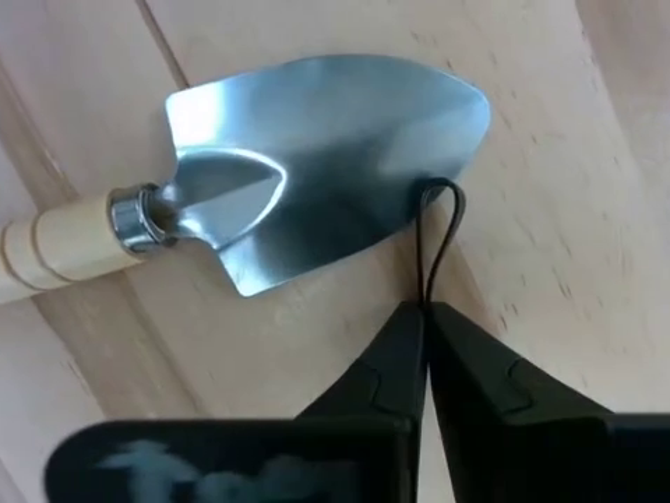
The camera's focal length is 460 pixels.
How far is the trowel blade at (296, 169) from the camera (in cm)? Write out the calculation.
True size ≈ 7.1 cm
Endpoints: (166, 206), (489, 117)
Apparent size = √((489 - 166)² + (206 - 117)²) = 335 px
Depth = focal length × true size / apparent size = 460 × 7.1 / 335 = 9.7 cm
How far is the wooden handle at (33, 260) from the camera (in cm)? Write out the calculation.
True size ≈ 1.5 cm
Endpoints: (22, 222), (43, 291)
Apparent size = √((43 - 22)² + (291 - 222)²) = 72 px
Depth = focal length × true size / apparent size = 460 × 1.5 / 72 = 9.6 cm
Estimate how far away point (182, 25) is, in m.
0.10
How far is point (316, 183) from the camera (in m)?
0.10
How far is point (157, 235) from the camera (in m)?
0.09
